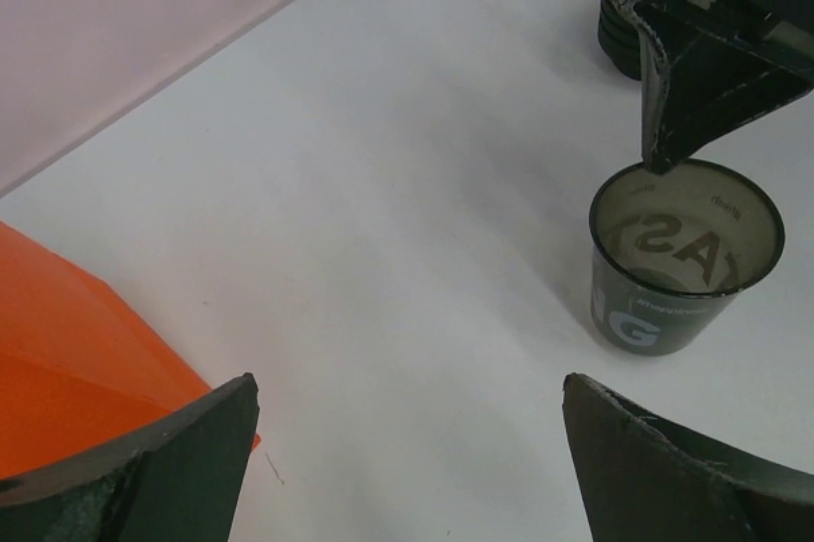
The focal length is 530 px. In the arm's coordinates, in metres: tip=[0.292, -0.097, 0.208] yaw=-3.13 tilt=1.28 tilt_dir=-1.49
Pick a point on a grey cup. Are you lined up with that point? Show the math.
Grey cup: pixel (689, 236)
Where the gripper would land if lowered vertically: (480, 474)
Error right in the picture ≈ 0.131 m
Error up in the picture ≈ 0.122 m
Picture right, in the arm's axes = (cos(yaw), sin(yaw)) = (cos(-3.13), sin(-3.13)) = (-1.000, -0.012)
Picture up, in the arm's axes = (-sin(yaw), cos(yaw)) = (0.012, -1.000)
Move = error right × picture right + error up × picture up = 0.131 × (-1.000, -0.012) + 0.122 × (0.012, -1.000) = (-0.130, -0.124) m
Goal = tip + move = (0.292, -0.097) + (-0.130, -0.124) = (0.162, -0.221) m
Distance to move = √((-0.130)² + (-0.124)²) = 0.180 m
Lined up (within 0.02 m)? 0.180 ≥ 0.02, so no
